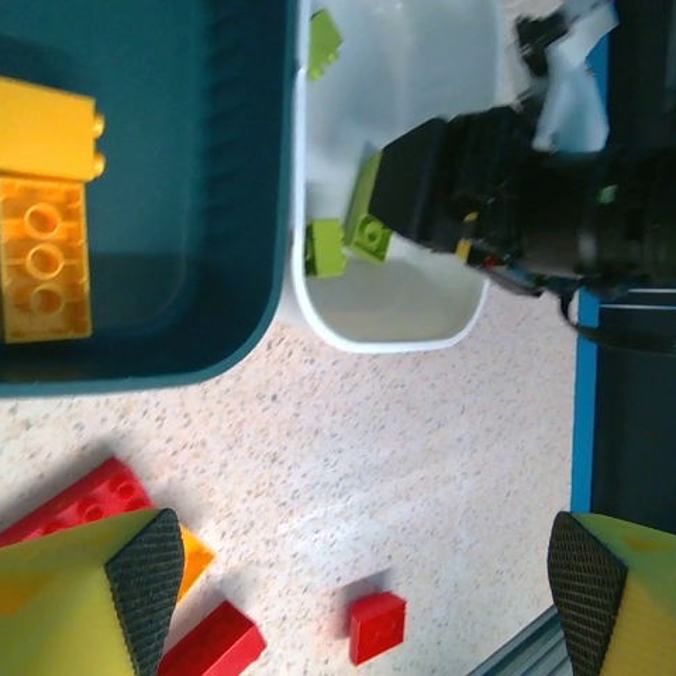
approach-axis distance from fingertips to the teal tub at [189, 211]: 21.0 centimetres
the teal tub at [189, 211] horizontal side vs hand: left
